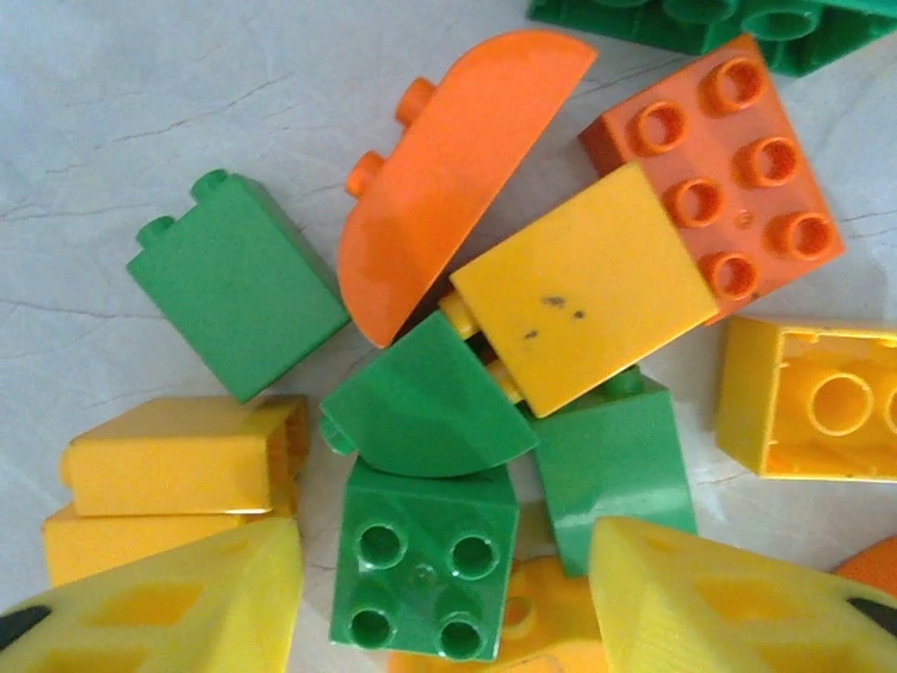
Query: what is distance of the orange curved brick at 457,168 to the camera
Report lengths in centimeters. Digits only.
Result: 9.5
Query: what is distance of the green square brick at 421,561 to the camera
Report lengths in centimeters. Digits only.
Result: 9.8
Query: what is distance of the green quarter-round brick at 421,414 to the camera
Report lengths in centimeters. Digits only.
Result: 10.1
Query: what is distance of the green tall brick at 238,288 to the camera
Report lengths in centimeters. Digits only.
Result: 11.4
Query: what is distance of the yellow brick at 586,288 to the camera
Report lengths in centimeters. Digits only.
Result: 9.8
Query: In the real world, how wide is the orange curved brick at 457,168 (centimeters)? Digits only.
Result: 1.9
